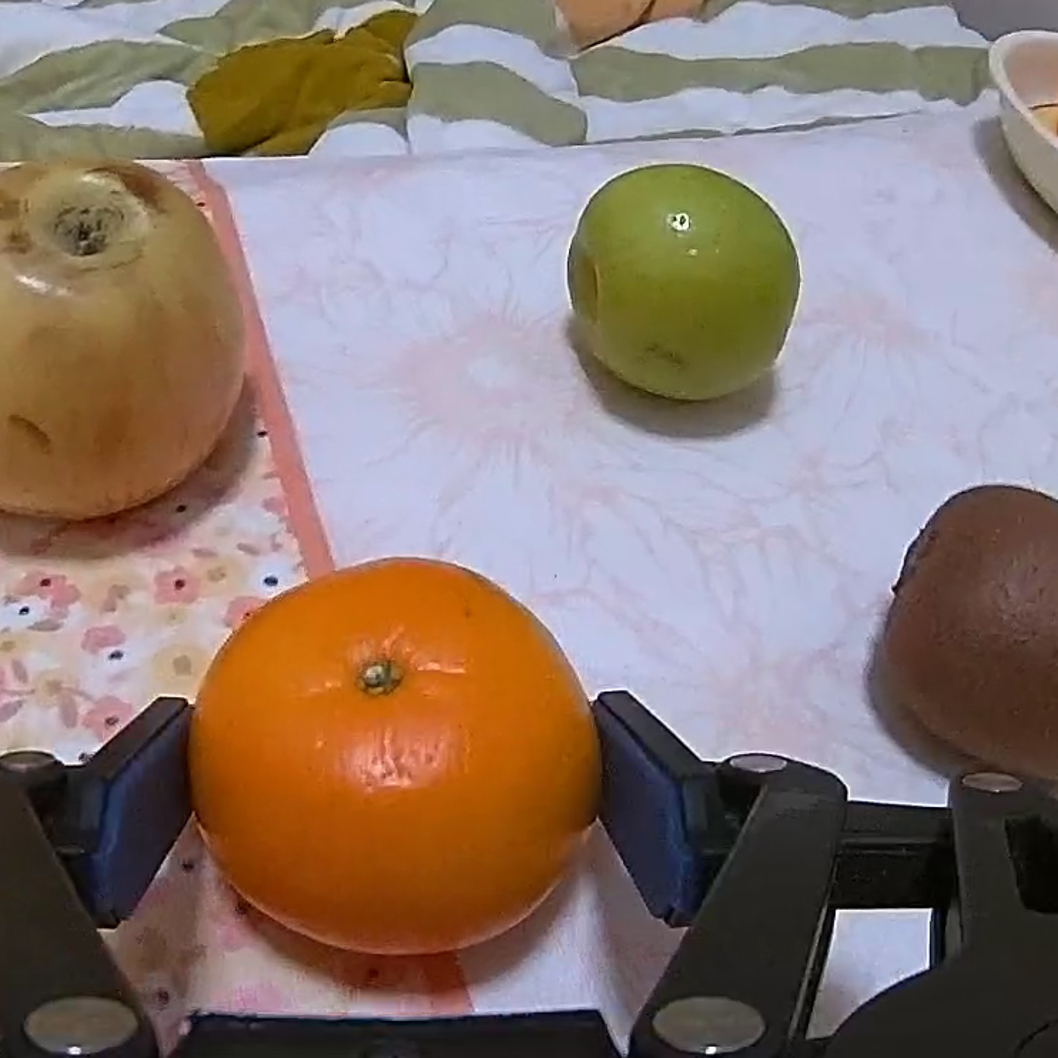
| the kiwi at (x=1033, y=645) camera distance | 0.15 meters |
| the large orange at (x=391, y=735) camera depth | 0.12 meters |
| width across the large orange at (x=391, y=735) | 0.05 meters |
